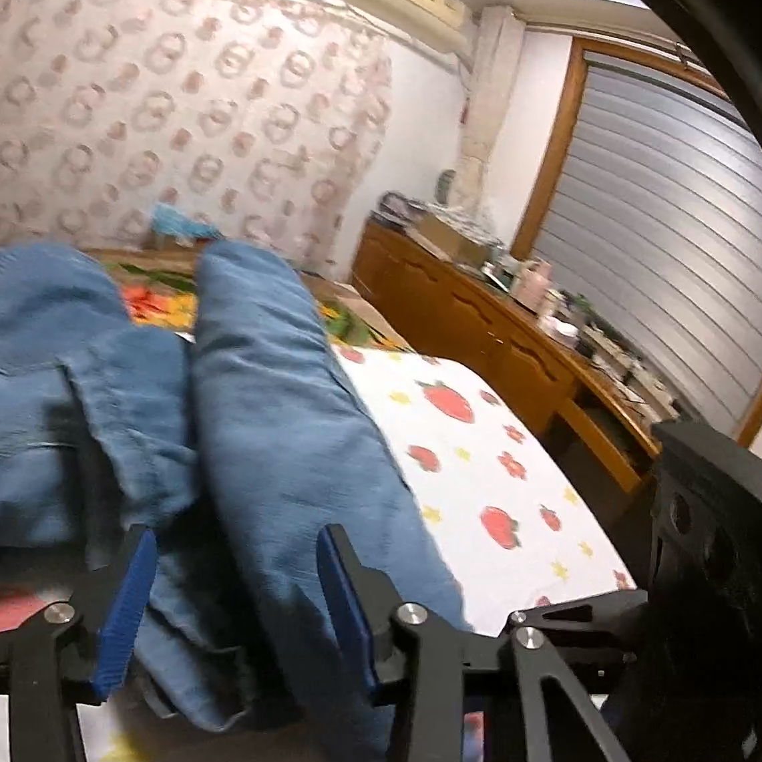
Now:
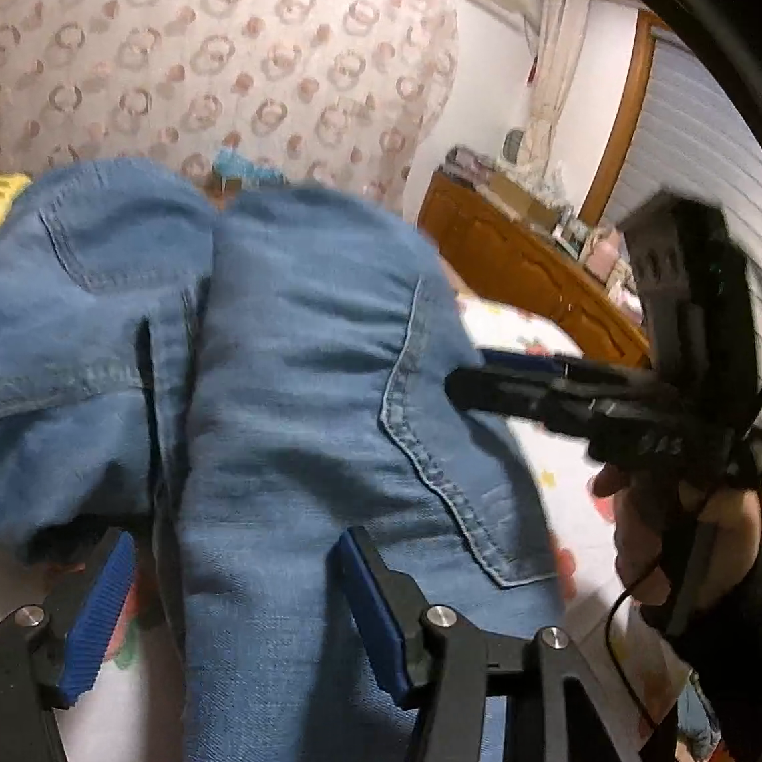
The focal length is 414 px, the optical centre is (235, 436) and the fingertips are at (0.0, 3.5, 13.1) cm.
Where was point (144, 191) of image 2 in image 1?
[54, 280]
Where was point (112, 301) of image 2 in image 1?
[19, 385]
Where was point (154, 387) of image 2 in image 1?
[57, 447]
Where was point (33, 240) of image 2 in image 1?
out of view
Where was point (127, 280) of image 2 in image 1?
[37, 362]
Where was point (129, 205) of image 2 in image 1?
[39, 295]
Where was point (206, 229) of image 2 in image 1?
[110, 312]
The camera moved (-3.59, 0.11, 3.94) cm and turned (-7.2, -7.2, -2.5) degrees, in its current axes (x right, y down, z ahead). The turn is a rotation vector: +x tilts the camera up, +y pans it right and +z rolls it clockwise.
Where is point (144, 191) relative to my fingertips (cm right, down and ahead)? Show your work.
Same point in image 1: (54, 280)
Lens distortion: too large to triangulate
Depth ≈ 23.5 cm
Right of the camera ≈ -6.0 cm
Down from the camera ≈ -16.3 cm
Offset = (right, down, depth) - fingertips = (-6.0, -16.3, 23.5) - (0.0, 3.5, 13.1) = (-6.0, -19.8, 10.4) cm
Between the fingers? no
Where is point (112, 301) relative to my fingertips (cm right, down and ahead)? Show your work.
Same point in image 1: (19, 385)
Lens distortion: too large to triangulate
Depth ≈ 17.1 cm
Right of the camera ≈ -5.4 cm
Down from the camera ≈ -6.0 cm
Offset = (right, down, depth) - fingertips = (-5.4, -6.0, 17.1) - (0.0, 3.5, 13.1) = (-5.4, -9.5, 4.0) cm
Between the fingers? no
